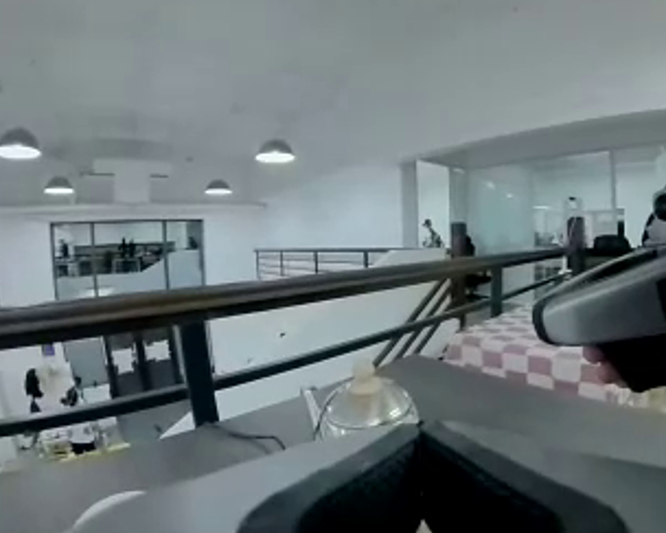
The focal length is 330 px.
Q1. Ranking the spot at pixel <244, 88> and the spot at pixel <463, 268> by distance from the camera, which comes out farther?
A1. the spot at pixel <244, 88>

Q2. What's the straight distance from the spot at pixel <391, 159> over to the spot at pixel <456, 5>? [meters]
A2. 2.06 m

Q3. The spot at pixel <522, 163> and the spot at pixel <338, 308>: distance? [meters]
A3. 3.77 m

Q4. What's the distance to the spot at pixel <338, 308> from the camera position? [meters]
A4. 2.89 m

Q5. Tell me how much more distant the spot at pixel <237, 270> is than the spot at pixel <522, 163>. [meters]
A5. 2.97 m

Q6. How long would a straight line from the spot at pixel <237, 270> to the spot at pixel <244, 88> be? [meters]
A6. 4.01 m

